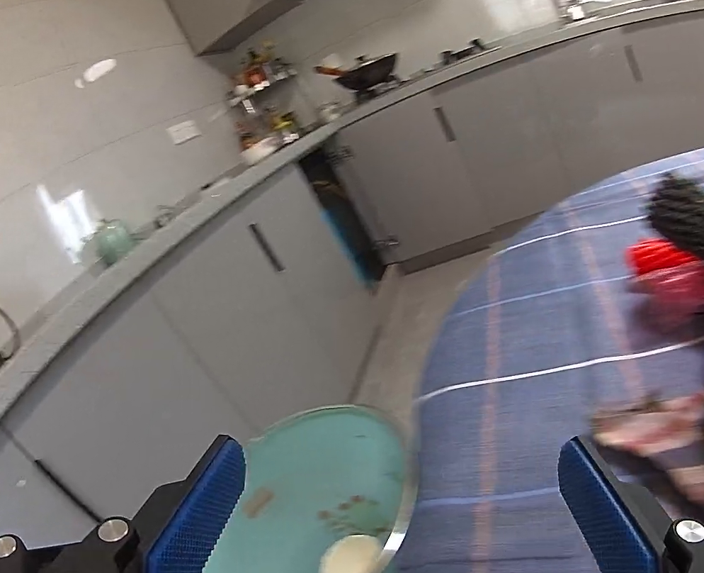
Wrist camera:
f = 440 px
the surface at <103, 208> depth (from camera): 1.35 meters.
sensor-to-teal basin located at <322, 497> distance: 0.41 meters.
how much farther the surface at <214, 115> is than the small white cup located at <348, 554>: 1.64 meters.
